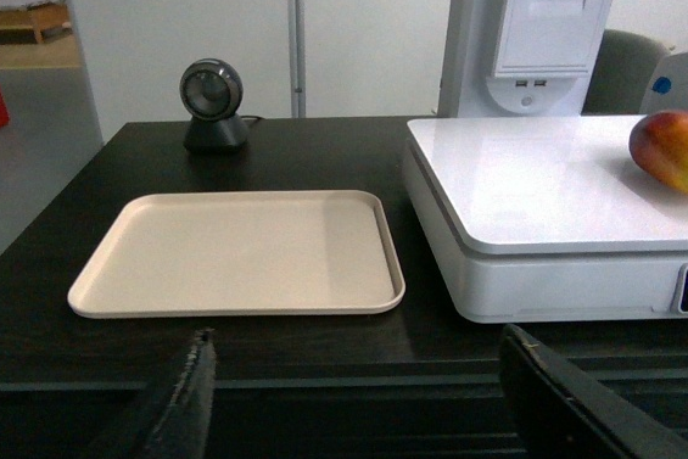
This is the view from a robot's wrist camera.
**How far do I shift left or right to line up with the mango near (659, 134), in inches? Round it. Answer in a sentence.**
The lateral offset of the mango near (659, 134) from the gripper fingertips is 11 in to the right.

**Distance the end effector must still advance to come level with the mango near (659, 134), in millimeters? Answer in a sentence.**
The forward offset of the mango near (659, 134) from the gripper's fingertips along the gripper's pointing direction is 318 mm.

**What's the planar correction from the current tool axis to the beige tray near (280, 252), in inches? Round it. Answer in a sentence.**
To center the beige tray near (280, 252) on the tool axis, the gripper moves 1 in to the left and 8 in down.

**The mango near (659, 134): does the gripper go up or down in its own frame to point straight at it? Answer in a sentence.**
For pointing at the mango near (659, 134), the required vertical shift in the end effector's frame is down.

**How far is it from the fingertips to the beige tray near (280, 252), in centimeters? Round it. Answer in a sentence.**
Distance from the claw tips to the beige tray near (280, 252) is estimated at 41 cm.

